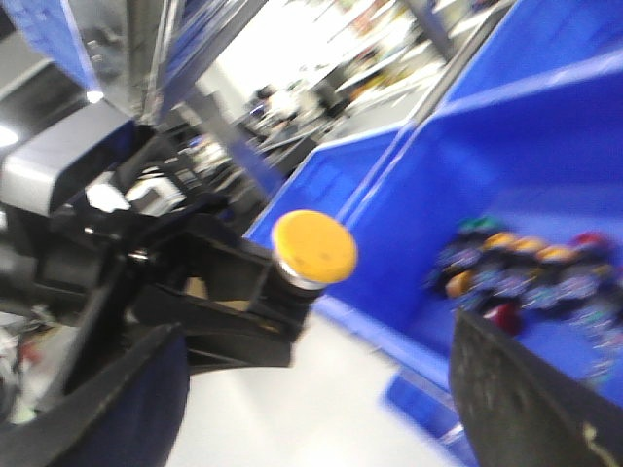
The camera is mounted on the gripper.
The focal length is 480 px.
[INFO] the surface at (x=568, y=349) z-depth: 46.5 cm
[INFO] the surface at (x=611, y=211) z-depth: 53.4 cm
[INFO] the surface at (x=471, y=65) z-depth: 69.9 cm
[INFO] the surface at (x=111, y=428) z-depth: 7.7 cm
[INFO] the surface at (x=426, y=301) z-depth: 67.1 cm
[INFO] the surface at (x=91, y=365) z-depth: 20.6 cm
